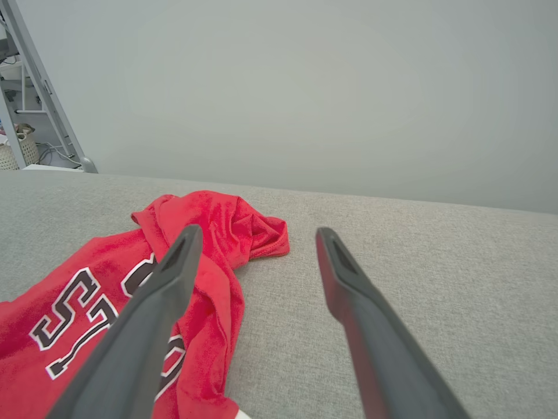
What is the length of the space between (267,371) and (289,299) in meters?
0.063

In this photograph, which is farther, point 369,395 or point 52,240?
point 52,240

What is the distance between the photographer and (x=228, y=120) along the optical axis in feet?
1.874

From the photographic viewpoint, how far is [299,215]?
0.353 meters

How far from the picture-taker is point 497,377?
0.676ft

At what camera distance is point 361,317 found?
2.95 inches

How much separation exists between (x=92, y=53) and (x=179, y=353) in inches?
25.76

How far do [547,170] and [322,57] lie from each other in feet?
1.306

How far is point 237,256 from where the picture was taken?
25.2 cm

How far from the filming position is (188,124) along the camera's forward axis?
602 millimetres

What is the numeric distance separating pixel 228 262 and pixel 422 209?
26.9 cm

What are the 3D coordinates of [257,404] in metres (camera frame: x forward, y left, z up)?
(0.186, 0.014, -0.128)

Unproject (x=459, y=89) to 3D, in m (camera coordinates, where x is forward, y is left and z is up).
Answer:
(0.442, -0.265, 0.177)

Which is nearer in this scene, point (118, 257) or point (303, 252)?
point (118, 257)

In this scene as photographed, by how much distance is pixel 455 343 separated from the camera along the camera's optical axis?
225mm

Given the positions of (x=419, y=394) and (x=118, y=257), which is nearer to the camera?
(x=419, y=394)

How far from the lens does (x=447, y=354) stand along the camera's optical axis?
0.218m

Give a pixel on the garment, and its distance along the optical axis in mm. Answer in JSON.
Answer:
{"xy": [220, 227], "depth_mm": 267}
